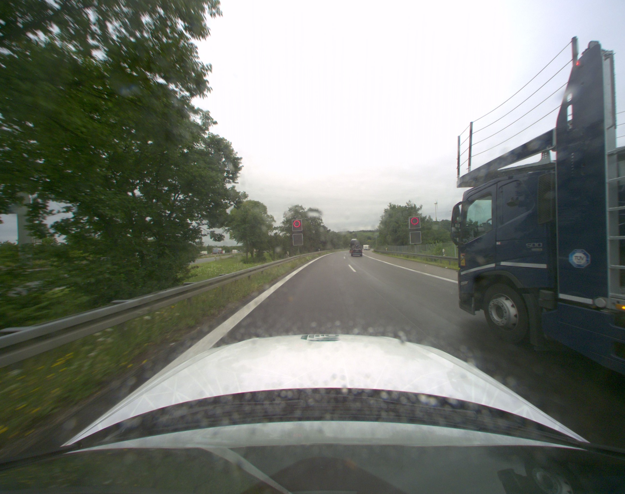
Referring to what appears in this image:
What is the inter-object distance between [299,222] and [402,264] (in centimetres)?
1735

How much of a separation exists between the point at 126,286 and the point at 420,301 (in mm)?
9125

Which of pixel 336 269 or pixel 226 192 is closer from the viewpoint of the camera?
pixel 226 192

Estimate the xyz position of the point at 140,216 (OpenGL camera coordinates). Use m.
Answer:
(-7.00, 1.13, -9.31)

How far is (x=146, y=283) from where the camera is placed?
26.7ft

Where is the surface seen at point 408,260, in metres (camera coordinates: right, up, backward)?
(10.81, -1.70, -27.74)

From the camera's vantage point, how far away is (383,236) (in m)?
66.8

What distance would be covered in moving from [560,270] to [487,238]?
1.38m

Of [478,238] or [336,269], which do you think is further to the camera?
[336,269]

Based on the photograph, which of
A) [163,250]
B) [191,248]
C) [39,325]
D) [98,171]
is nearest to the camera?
[39,325]

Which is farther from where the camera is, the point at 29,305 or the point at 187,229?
the point at 187,229

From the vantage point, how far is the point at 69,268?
4.20m

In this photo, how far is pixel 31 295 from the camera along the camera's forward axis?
332 cm

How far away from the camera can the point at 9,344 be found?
7.31 feet

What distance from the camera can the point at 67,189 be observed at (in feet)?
21.0

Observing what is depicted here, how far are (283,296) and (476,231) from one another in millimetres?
5426

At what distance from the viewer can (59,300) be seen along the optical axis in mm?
3554

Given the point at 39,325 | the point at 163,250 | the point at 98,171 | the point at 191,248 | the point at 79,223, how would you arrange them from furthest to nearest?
the point at 191,248 > the point at 163,250 > the point at 79,223 > the point at 98,171 > the point at 39,325

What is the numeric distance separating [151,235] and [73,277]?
860 cm

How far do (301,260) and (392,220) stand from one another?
115 feet

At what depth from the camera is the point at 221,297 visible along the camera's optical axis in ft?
21.9

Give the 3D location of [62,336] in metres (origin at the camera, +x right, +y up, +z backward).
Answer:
(-3.01, -1.06, -2.77)

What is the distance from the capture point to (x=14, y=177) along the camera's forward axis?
14.1ft
